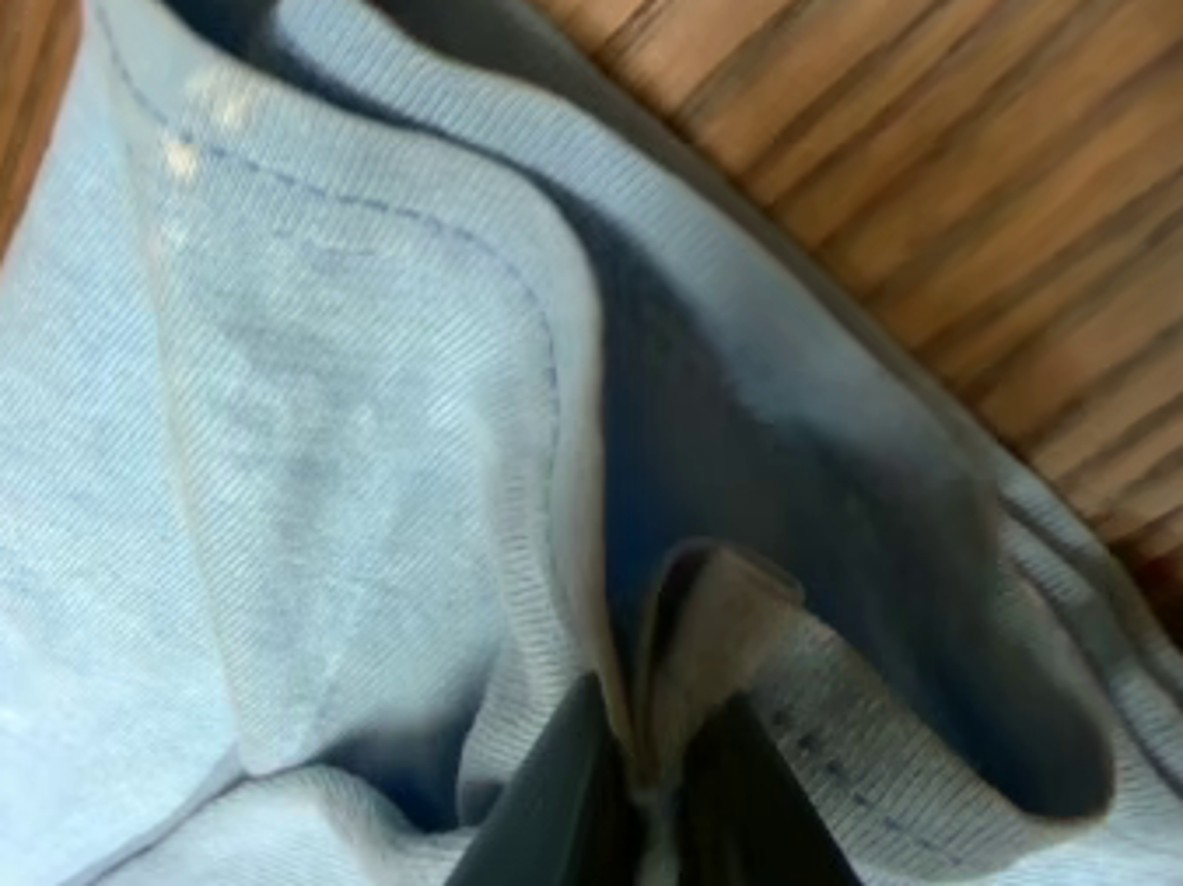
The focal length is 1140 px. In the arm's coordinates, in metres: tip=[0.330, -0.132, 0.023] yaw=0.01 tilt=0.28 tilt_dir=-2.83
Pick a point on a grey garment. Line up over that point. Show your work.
Grey garment: at (407, 337)
Where the gripper would land: (683, 642)
Offset right in the image ~ -0.031 m
Offset up in the image ~ 0.021 m
Image right, in the arm's axes = (cos(yaw), sin(yaw)) = (cos(0.01), sin(0.01)) = (1.000, 0.010)
Image up, in the arm's axes = (-sin(yaw), cos(yaw)) = (-0.010, 1.000)
Move = offset right * image right + offset up * image up = -0.031 * (1.000, 0.010) + 0.021 * (-0.010, 1.000) = (-0.031, 0.021) m
Target = tip + move = (0.330, -0.132) + (-0.031, 0.021) = (0.299, -0.111) m
Length of the move = sqrt((-0.031)**2 + 0.021**2) = 0.037 m
Already lined up (within 0.02 m)? 0.037 >= 0.02, so no
